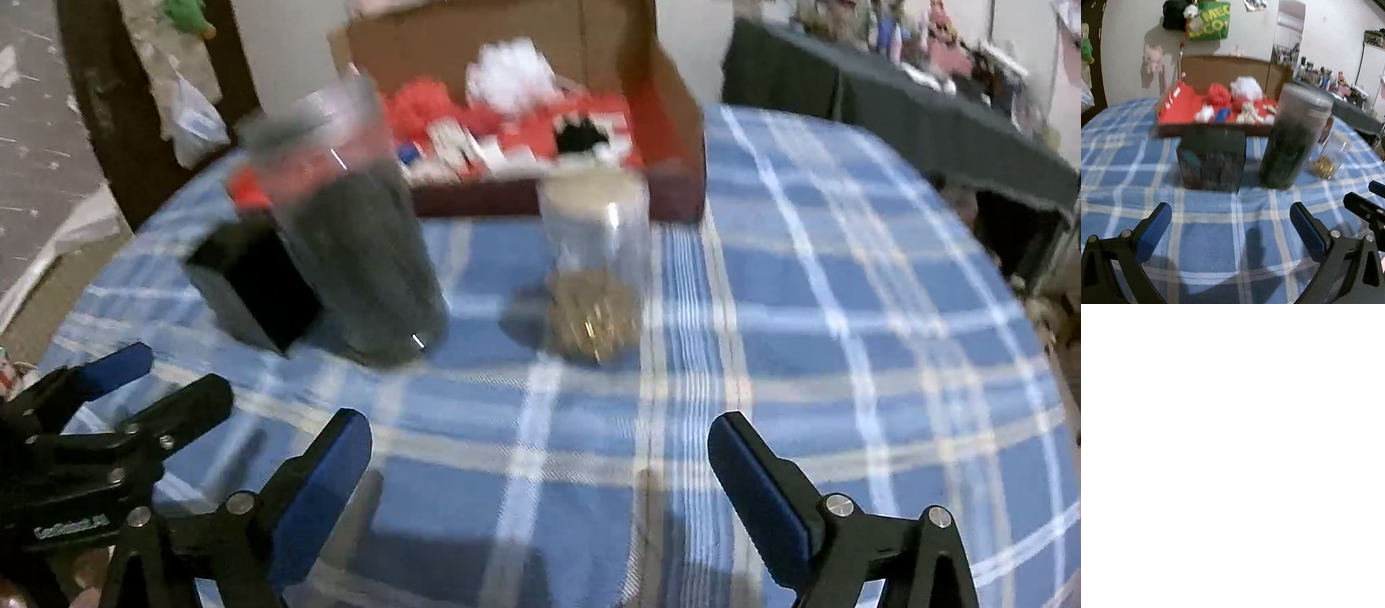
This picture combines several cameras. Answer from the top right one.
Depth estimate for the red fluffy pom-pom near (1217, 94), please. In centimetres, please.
approximately 35.4 cm
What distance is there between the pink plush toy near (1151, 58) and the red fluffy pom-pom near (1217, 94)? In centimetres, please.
approximately 108.9 cm
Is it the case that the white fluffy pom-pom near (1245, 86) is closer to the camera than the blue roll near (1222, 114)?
no
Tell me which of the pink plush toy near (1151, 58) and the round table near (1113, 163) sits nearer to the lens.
the round table
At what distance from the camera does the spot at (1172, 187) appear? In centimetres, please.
approximately 16.6 cm
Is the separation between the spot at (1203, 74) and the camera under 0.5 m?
yes
